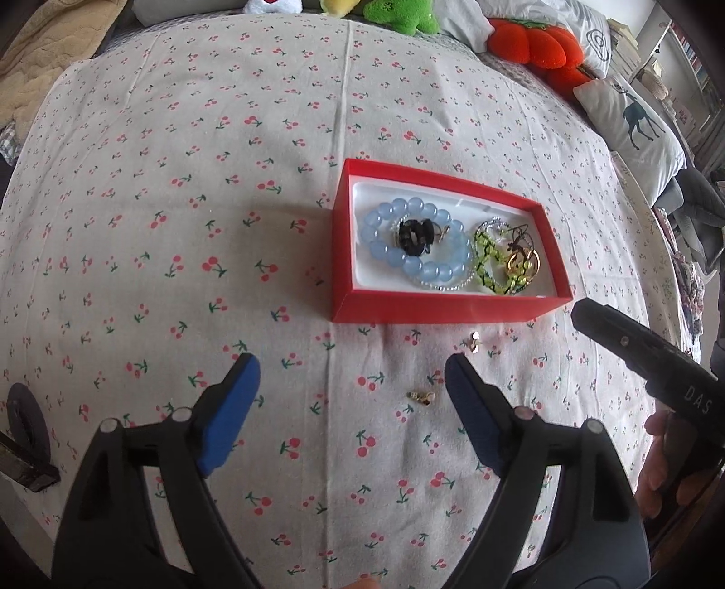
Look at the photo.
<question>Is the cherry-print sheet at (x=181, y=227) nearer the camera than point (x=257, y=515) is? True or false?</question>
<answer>False</answer>
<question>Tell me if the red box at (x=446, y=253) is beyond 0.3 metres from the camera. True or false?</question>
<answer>False</answer>
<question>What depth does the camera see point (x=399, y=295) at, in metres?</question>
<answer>0.137 metres</answer>
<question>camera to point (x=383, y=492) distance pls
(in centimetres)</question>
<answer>14.1 centimetres</answer>
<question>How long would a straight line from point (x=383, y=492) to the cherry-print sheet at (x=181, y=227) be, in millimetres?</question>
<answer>228 millimetres</answer>
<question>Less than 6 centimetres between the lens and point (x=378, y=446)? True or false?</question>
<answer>False</answer>
